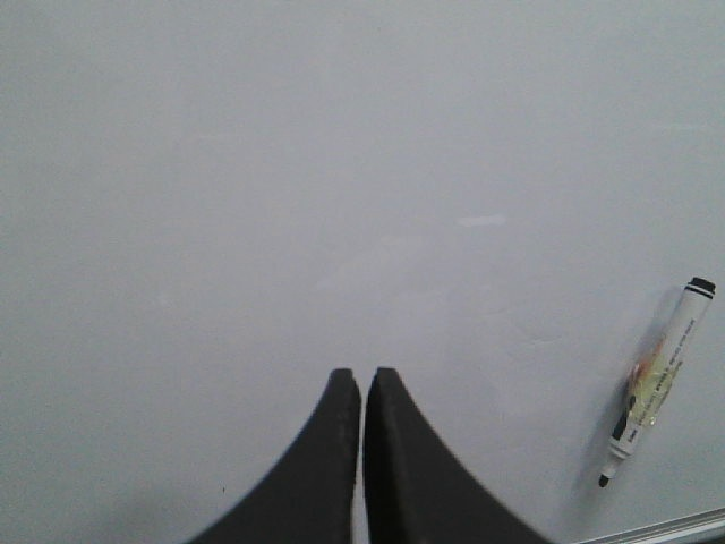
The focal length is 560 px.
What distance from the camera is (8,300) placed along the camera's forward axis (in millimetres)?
266

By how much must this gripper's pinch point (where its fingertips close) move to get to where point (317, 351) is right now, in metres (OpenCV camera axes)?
(-0.024, 0.022, 0.184)

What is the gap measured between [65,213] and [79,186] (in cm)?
1.5

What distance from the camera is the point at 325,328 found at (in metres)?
0.299

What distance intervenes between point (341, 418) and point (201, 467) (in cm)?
23.9

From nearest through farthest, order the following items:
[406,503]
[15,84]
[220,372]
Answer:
1. [406,503]
2. [15,84]
3. [220,372]

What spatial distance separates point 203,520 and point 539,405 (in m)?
0.200

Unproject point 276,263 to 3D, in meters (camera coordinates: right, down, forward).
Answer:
(-0.045, 0.007, 0.289)

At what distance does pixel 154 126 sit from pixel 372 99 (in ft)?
0.352

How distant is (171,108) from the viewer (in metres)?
0.268

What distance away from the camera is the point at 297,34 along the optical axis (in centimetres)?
27.5

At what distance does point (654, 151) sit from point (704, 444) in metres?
0.195

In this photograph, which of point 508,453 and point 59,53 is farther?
point 508,453

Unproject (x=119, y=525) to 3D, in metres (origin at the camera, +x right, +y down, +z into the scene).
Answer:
(-0.127, 0.143, 0.294)

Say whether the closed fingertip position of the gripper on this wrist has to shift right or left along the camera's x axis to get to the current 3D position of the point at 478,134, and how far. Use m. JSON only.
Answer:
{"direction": "right", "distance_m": 0.063}

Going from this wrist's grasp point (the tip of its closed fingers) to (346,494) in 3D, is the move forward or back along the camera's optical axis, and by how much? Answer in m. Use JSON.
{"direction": "back", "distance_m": 0.045}

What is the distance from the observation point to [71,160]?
262 mm

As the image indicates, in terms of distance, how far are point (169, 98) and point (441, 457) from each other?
0.774 feet

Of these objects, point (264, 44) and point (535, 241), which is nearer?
point (264, 44)

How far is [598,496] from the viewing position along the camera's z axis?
35.4 cm

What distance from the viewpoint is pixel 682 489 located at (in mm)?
368

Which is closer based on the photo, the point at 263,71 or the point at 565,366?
the point at 263,71

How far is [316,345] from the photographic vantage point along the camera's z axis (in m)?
0.300

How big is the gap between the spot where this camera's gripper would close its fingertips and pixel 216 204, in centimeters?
18.6

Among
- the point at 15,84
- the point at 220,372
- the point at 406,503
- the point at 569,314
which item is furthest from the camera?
the point at 569,314

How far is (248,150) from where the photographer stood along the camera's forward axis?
0.278 meters

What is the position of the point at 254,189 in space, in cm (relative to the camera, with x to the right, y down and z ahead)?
(-5.5, -3.0, 28.1)
